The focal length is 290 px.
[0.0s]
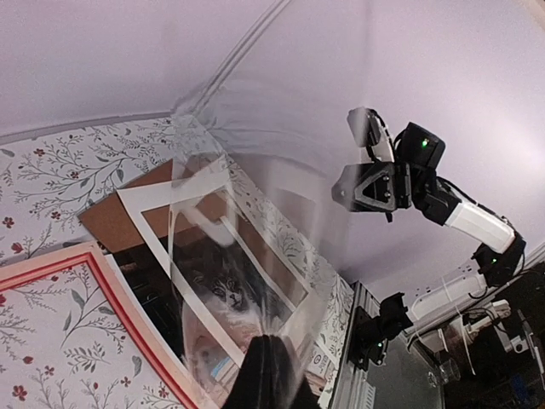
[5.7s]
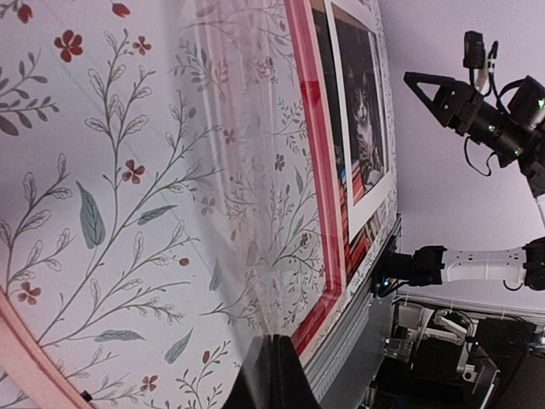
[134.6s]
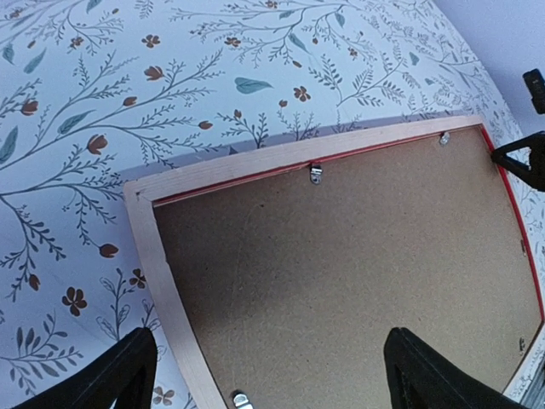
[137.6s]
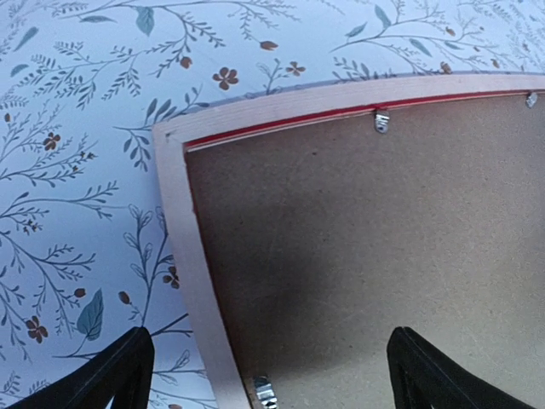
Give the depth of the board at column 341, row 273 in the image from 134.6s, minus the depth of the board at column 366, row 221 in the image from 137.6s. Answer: 4 cm
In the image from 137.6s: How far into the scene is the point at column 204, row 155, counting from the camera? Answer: 15 cm
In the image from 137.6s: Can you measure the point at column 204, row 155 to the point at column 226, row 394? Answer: 12 cm
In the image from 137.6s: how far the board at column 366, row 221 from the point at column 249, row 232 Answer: 6 cm
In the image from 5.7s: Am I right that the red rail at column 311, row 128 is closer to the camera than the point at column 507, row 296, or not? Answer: yes
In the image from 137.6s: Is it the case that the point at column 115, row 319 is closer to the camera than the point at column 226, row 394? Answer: no
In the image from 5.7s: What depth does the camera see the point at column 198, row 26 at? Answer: 18 cm
